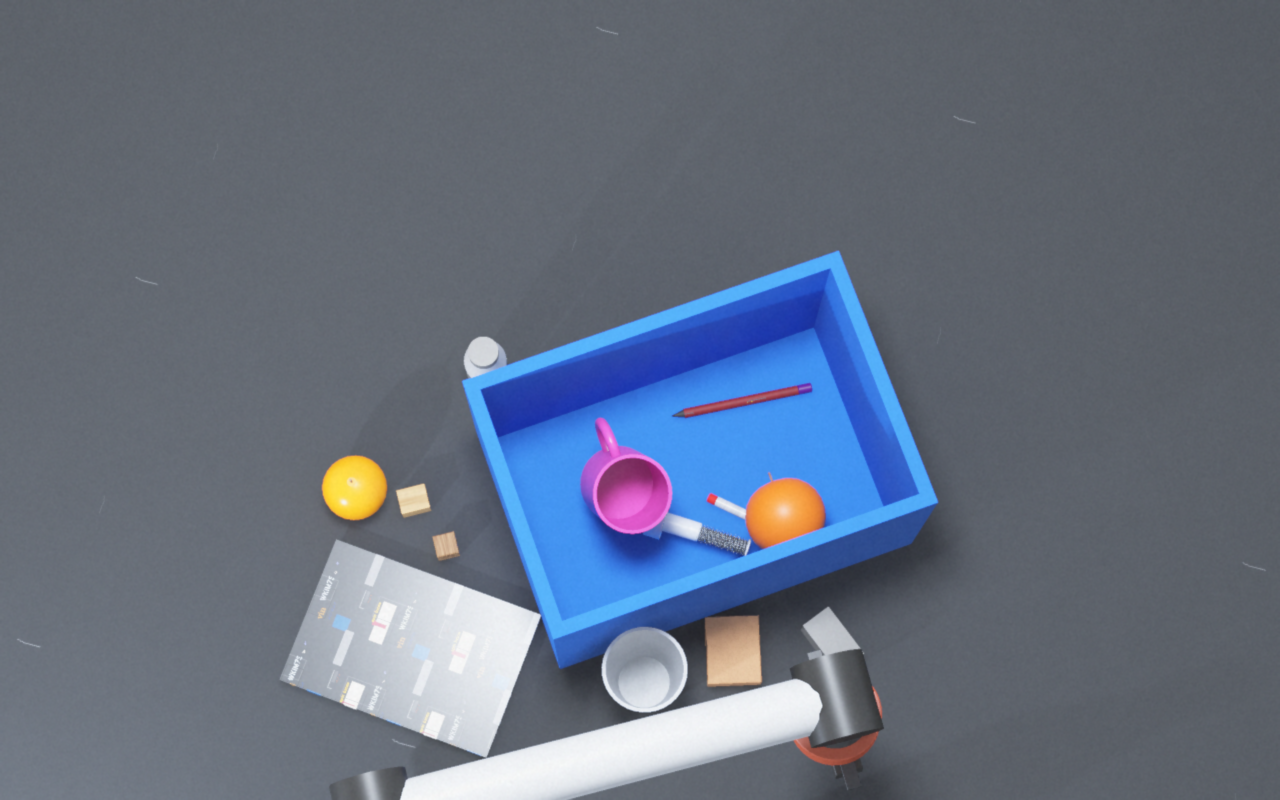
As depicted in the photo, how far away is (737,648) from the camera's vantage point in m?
2.412

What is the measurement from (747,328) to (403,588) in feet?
1.429

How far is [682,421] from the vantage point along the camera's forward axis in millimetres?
2486

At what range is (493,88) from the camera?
2573mm

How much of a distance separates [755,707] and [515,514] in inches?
13.77

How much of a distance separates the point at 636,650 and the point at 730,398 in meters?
0.284

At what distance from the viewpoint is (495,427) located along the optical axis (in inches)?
95.89

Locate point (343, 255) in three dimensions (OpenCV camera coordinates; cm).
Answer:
(-31.1, -15.2, 252.9)

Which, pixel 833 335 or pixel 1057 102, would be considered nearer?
pixel 833 335

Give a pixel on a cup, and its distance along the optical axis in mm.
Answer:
[644, 669], 2425 mm

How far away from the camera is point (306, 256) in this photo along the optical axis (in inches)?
99.56

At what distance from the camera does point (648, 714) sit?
7.935 ft

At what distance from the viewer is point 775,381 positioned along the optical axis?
8.190 feet

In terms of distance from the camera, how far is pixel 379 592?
243.5 cm

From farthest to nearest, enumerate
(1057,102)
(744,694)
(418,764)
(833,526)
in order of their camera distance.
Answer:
(1057,102), (418,764), (833,526), (744,694)

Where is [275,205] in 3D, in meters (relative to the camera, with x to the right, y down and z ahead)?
(-0.385, -0.205, 2.542)

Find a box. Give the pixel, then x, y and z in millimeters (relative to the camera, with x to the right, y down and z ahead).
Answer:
[733,650], at (94, 251, 2412)

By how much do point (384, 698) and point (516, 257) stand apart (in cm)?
48.1

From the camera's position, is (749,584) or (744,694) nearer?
(744,694)
